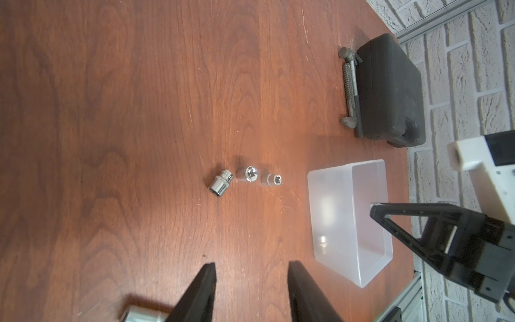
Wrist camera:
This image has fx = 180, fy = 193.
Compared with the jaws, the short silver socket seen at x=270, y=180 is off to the right.
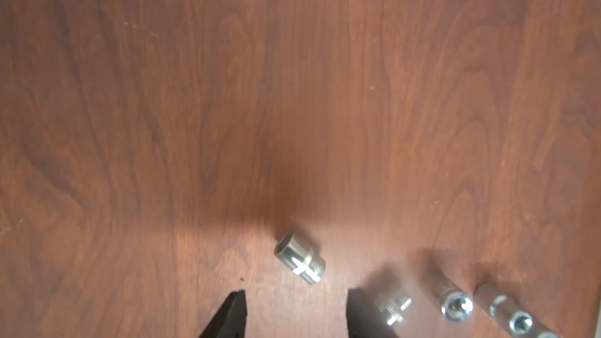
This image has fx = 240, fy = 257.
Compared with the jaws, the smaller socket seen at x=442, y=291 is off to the right.
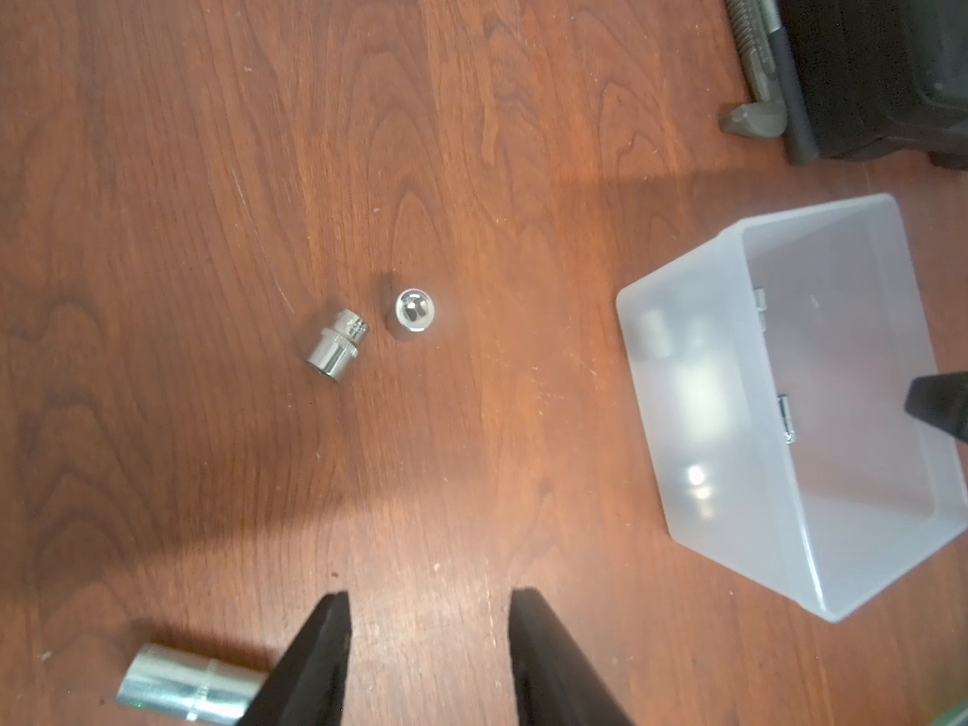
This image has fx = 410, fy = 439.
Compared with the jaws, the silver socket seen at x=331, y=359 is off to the left.
